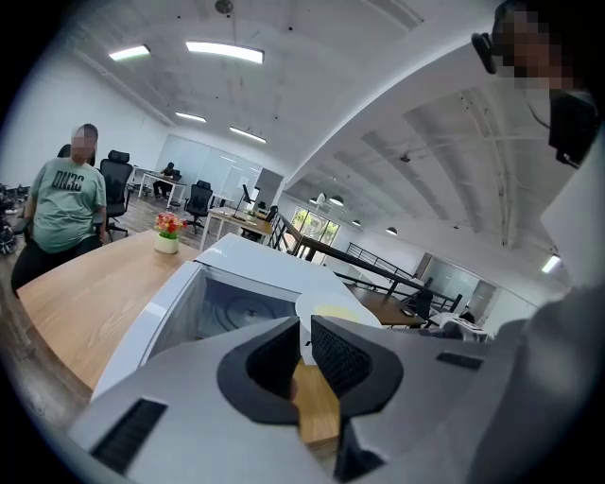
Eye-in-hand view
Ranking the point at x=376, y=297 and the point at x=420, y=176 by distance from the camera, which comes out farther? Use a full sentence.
When the point at x=376, y=297 and the point at x=420, y=176 are compared by camera distance, the farther is the point at x=420, y=176.
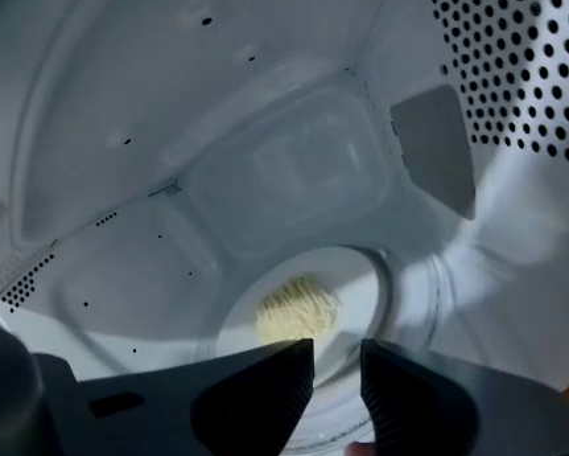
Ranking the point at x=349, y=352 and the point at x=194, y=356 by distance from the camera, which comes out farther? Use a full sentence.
When the point at x=349, y=352 and the point at x=194, y=356 are compared by camera distance, the farther is the point at x=194, y=356.
